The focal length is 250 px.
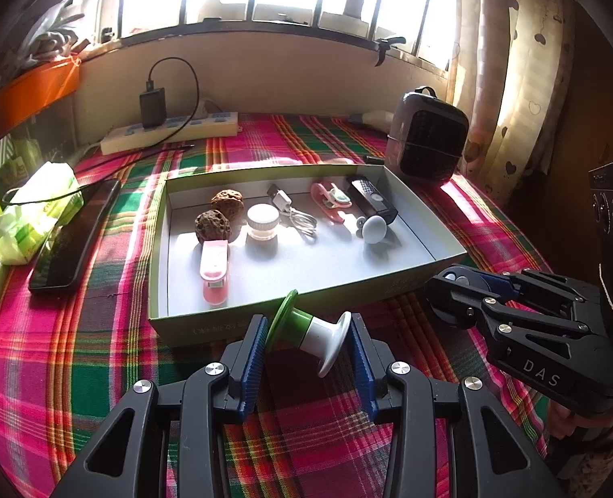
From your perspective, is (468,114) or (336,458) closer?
(336,458)

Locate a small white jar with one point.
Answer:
[263,221]

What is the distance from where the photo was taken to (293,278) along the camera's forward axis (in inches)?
7.40

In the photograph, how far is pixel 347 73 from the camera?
18.39 inches

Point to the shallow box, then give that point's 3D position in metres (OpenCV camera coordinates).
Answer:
[252, 279], at (-0.040, 0.022, 0.181)

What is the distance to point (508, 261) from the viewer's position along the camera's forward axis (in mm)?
255

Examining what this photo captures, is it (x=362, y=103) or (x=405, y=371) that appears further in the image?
(x=362, y=103)

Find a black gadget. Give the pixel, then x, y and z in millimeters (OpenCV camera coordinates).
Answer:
[371, 199], at (65, -50, 241)

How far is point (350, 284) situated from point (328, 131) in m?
0.40

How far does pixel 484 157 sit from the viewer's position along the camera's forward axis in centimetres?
43.1

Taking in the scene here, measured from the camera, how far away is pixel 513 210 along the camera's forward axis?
0.76 meters

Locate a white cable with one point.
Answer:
(294, 213)

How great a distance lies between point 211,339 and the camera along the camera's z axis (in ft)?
0.45

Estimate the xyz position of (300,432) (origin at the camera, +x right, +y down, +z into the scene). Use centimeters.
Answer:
(-0.3, 10.3, 11.2)

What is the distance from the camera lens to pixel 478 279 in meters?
0.14

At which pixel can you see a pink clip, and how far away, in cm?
(214, 270), 14.9 cm

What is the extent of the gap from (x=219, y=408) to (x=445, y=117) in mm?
372

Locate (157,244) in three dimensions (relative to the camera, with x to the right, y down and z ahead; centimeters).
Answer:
(-10.4, -0.4, 15.1)

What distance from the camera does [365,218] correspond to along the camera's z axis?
0.24 metres

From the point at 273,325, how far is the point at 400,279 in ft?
0.35

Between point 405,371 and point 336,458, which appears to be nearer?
point 405,371

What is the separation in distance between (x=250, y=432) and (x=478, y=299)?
152 mm
